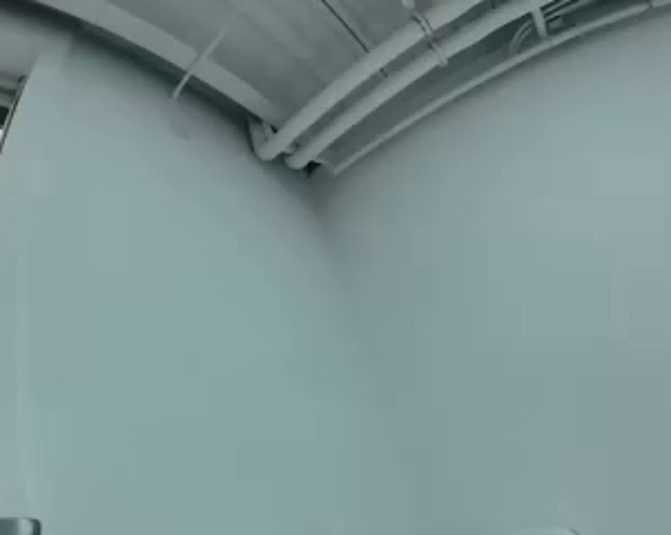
Q1. Is point (x=516, y=433) at a shallower depth than point (x=172, y=103)?
1. No 2. Yes
A1. 2. Yes

Q2. How far off is point (x=511, y=473) from whoever took this picture?
1. 0.64 m 2. 1.40 m 3. 3.06 m
A2. 2. 1.40 m

Q3. What's the depth to point (x=429, y=500)?
1. 2.61 m 2. 0.93 m 3. 1.56 m
A3. 3. 1.56 m

